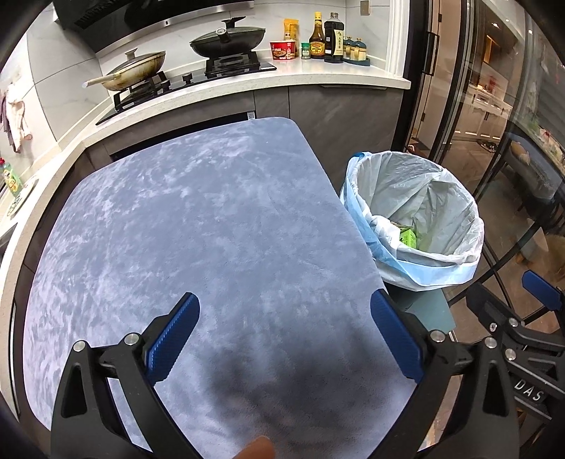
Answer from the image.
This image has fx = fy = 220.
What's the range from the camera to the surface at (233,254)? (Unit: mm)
249 mm
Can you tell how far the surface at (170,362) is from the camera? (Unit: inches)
2.8 in
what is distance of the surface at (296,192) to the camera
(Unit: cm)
30.8 cm
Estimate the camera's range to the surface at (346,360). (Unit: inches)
6.7 in
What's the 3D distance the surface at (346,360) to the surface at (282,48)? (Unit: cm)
114.3 cm
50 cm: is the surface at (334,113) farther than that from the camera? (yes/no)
yes
